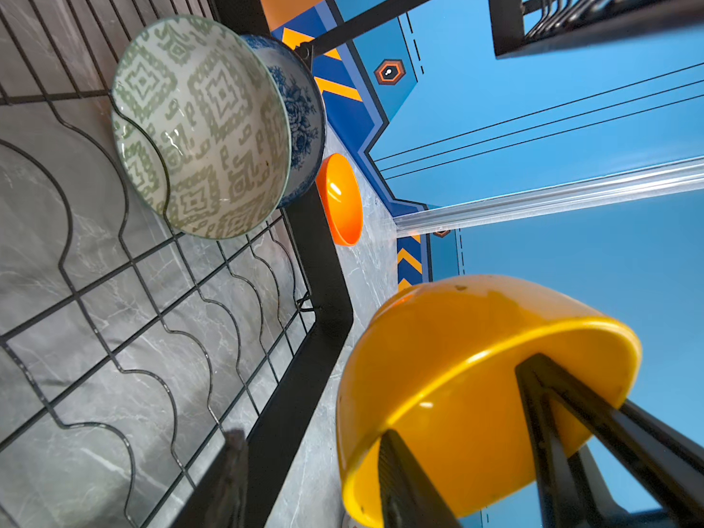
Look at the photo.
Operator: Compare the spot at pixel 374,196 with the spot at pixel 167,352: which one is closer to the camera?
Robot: The spot at pixel 167,352.
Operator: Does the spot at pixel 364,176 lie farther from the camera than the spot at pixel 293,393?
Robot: Yes.
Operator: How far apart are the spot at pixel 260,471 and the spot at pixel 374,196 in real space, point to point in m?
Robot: 0.584 meters.
